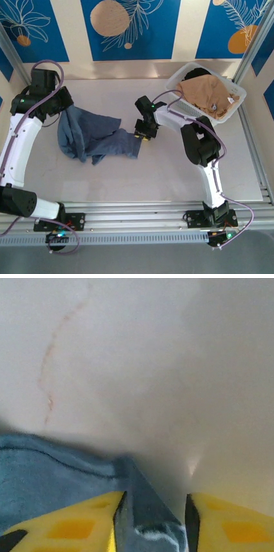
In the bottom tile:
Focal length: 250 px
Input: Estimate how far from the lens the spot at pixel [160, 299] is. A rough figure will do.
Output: 7 cm
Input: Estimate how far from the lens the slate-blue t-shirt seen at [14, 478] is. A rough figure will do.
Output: 11 cm
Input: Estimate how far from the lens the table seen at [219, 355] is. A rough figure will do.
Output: 7 cm
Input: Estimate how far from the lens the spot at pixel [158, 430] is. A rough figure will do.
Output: 9 cm
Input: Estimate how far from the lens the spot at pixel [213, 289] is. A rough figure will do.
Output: 6 cm
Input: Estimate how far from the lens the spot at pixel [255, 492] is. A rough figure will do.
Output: 8 cm
